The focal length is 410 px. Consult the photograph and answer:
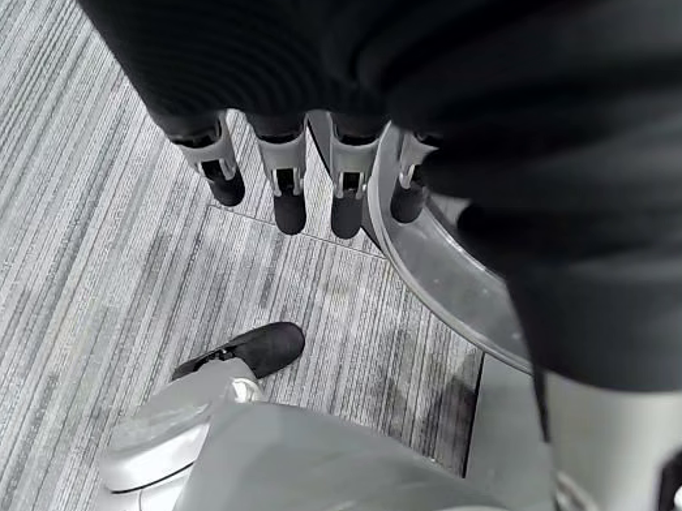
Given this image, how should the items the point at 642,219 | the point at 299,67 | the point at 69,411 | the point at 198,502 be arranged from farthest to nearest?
the point at 69,411, the point at 198,502, the point at 299,67, the point at 642,219

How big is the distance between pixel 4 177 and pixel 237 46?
0.61m

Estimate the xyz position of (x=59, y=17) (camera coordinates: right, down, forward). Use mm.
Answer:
(-412, -347, 605)

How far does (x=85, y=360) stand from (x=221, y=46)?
52.7 cm

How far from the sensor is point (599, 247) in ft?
0.21

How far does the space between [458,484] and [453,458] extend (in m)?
0.49

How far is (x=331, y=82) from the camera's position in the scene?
0.08 meters

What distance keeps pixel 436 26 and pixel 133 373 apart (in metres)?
0.54

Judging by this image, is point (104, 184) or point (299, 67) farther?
point (104, 184)

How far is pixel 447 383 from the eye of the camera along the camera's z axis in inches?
23.39

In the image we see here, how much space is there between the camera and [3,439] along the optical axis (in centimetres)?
44.4

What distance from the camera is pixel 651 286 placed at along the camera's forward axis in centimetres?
6.4

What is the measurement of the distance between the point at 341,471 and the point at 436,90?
14.2 centimetres

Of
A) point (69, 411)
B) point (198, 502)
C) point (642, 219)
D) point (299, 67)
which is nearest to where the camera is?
point (642, 219)

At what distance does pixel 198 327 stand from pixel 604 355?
0.52m

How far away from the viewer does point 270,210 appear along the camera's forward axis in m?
0.60

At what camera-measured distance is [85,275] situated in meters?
0.51

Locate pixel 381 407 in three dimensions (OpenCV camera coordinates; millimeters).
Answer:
(58, 215, 564)

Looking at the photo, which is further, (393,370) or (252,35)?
(393,370)

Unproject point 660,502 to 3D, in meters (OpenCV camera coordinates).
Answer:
(0.065, 0.050, 0.081)

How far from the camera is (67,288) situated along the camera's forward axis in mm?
501

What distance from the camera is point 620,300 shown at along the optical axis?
66 millimetres

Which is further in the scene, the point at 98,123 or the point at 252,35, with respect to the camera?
the point at 98,123
